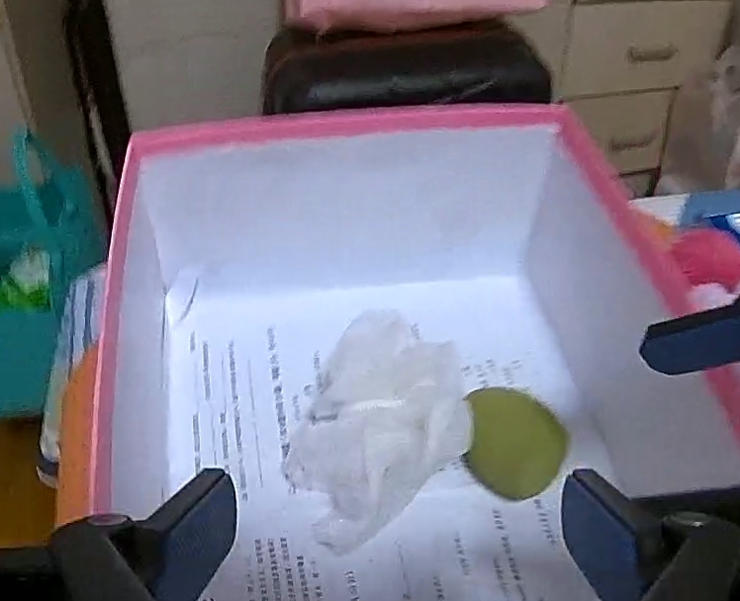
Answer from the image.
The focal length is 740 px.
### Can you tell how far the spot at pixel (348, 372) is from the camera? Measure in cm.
30.6 centimeters

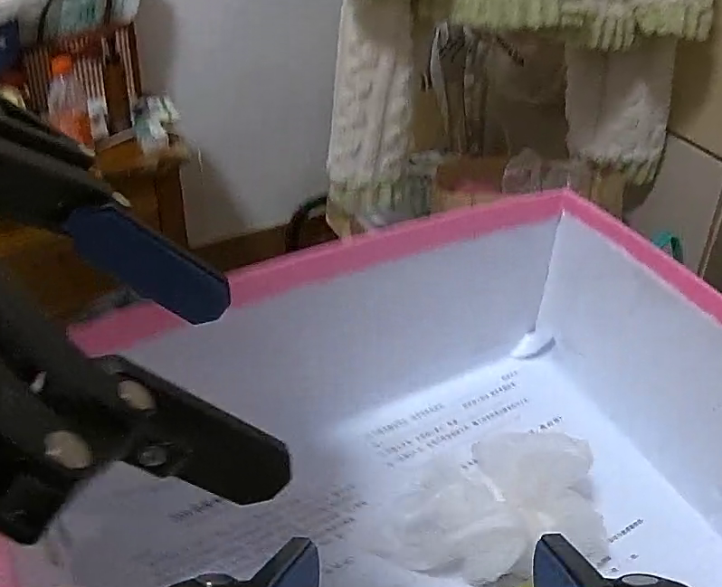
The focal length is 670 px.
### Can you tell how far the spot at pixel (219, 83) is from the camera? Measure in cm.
138.8 centimeters

